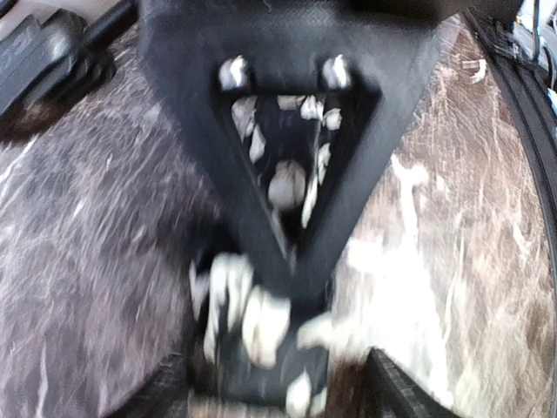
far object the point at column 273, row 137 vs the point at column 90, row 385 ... the point at column 273, row 137
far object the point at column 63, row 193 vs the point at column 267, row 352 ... the point at column 63, row 193
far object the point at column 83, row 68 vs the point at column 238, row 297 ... the point at column 238, row 297
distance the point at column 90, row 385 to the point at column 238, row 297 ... 74 millimeters
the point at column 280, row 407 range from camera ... 91 millimeters
